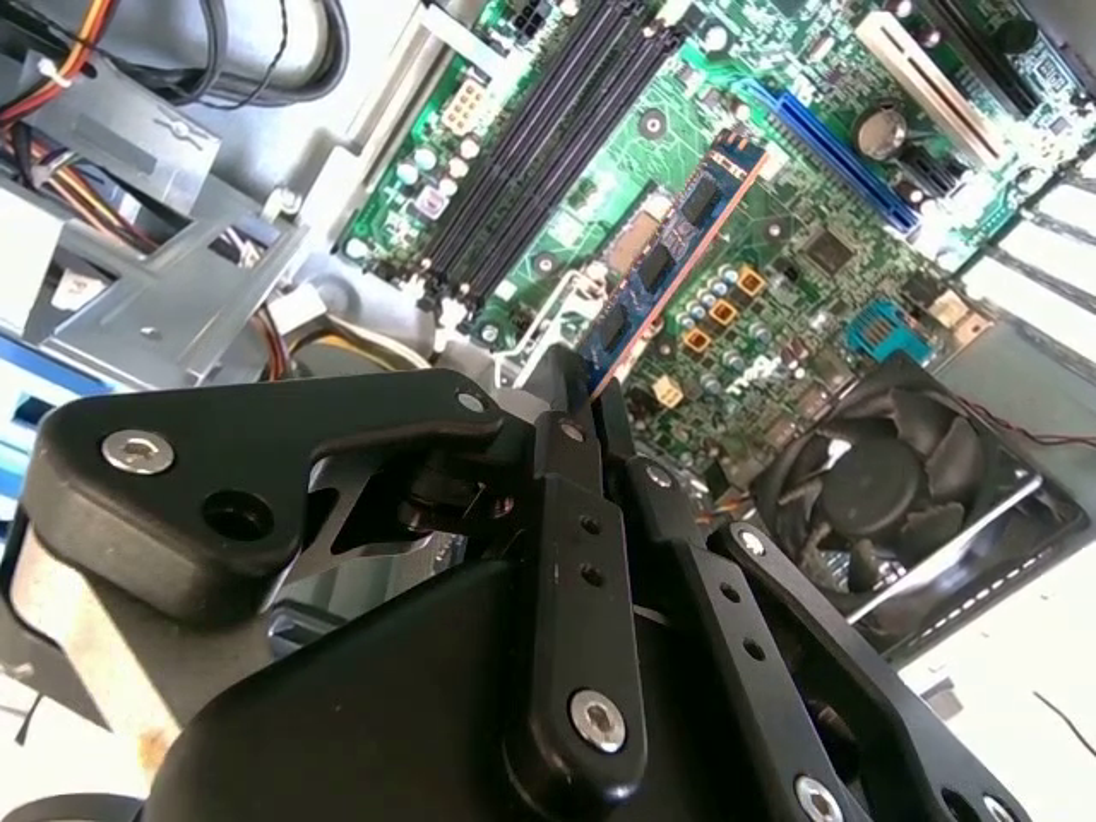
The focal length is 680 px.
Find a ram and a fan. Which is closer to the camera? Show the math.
Ram: pixel (672, 256), depth ~ 14.8 cm
Fan: pixel (891, 497), depth ~ 25.8 cm
Compare the depths: 14.8 < 25.8
Closer: ram
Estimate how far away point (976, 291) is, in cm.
31.2
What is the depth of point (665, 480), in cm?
12.4
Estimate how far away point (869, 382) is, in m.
0.29
